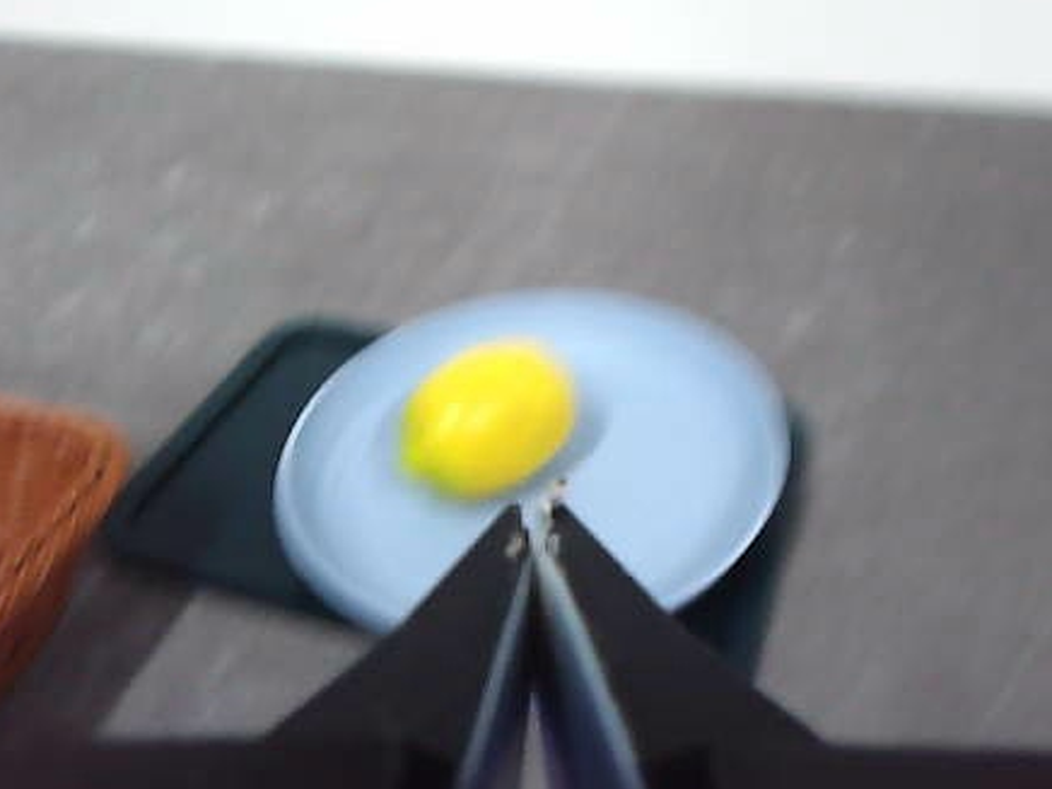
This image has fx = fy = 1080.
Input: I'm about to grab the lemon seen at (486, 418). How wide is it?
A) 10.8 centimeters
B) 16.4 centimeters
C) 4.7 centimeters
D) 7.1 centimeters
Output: D)
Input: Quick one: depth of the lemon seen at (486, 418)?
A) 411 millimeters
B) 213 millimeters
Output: A)
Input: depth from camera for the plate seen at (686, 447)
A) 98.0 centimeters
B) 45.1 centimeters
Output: B)
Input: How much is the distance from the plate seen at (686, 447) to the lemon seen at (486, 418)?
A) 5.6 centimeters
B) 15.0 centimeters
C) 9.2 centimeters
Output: C)
